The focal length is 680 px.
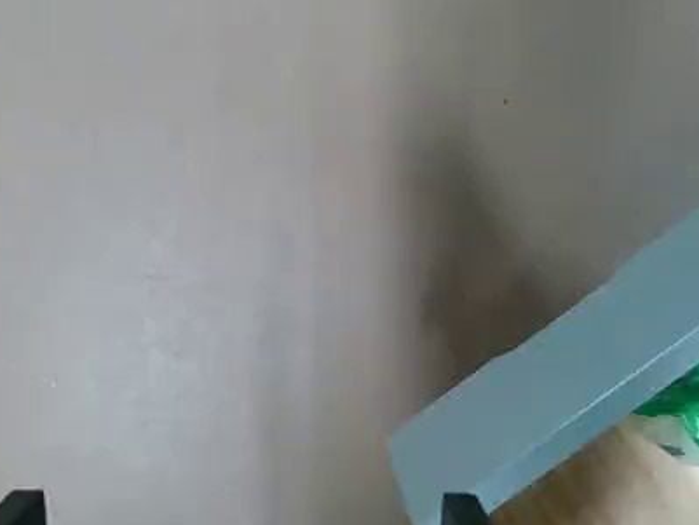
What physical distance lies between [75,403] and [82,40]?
34.1 cm

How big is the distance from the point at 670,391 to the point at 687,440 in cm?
3.0

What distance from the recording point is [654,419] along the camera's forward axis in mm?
414

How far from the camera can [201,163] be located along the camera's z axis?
616mm

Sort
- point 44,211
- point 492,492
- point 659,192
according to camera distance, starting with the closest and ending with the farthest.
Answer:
point 492,492 → point 44,211 → point 659,192

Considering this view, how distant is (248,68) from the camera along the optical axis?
0.609 meters

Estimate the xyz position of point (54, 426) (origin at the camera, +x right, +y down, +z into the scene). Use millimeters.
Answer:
(-290, 162, 635)

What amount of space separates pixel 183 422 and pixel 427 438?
289mm

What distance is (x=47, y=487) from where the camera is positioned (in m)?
0.642

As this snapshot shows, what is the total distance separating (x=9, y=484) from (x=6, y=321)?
16.7 centimetres

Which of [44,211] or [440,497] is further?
[44,211]

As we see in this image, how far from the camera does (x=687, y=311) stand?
0.387 m

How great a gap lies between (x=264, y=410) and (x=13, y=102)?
1.220ft

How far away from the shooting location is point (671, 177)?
2.152 ft

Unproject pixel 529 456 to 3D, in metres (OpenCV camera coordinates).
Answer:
(0.095, 0.104, 0.368)

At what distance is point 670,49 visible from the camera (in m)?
0.641

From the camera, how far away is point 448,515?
0.433ft

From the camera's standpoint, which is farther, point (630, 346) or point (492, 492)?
point (630, 346)

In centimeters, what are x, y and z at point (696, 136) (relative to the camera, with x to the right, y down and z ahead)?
(31.5, -11.4, 65.3)

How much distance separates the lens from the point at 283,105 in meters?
0.616

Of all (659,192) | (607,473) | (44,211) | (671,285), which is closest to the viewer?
(671,285)

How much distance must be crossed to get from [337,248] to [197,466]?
0.256m

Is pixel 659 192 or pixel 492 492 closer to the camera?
pixel 492 492
